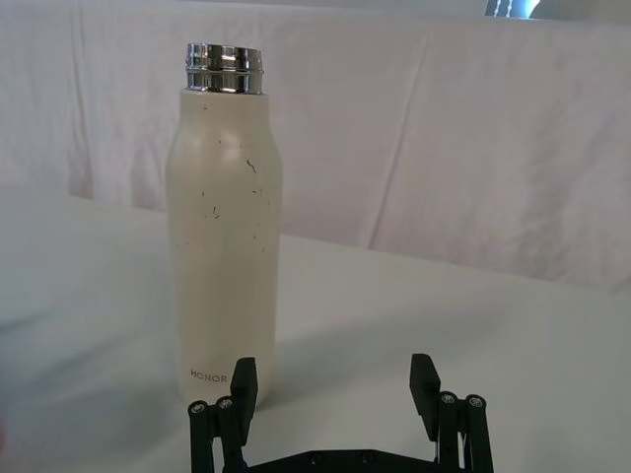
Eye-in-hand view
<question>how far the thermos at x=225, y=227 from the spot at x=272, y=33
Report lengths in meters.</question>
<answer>0.424 meters</answer>
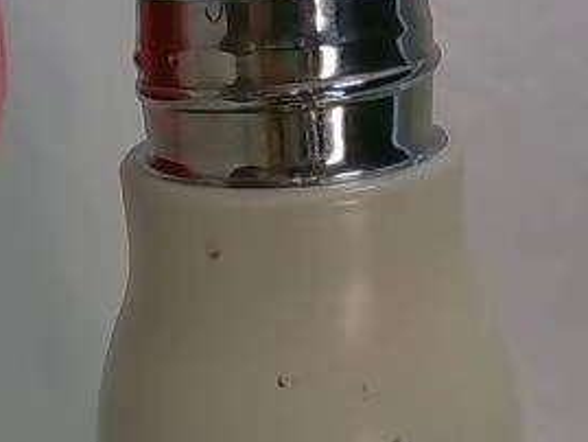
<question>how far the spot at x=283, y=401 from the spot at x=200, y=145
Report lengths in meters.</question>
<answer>0.036 meters</answer>
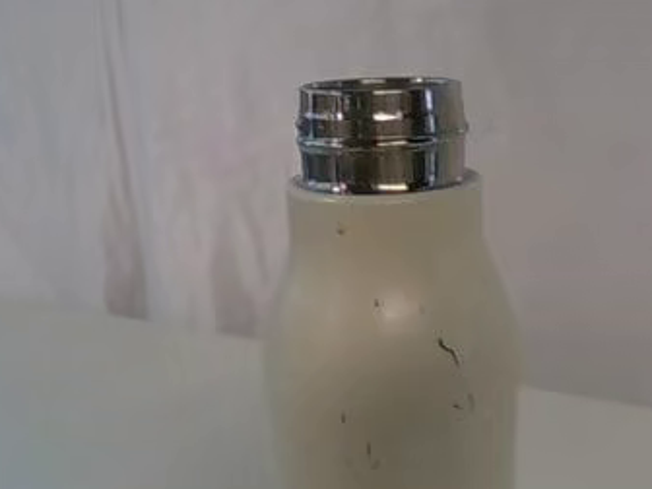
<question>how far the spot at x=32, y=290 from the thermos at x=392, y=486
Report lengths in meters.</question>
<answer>0.731 meters</answer>
